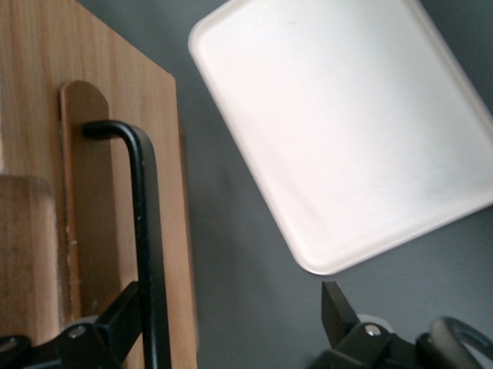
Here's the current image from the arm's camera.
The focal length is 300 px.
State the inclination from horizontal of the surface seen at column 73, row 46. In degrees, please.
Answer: 88 deg
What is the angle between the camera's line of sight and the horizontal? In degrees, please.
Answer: 76 deg
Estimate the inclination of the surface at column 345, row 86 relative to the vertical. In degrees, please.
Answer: 90 deg
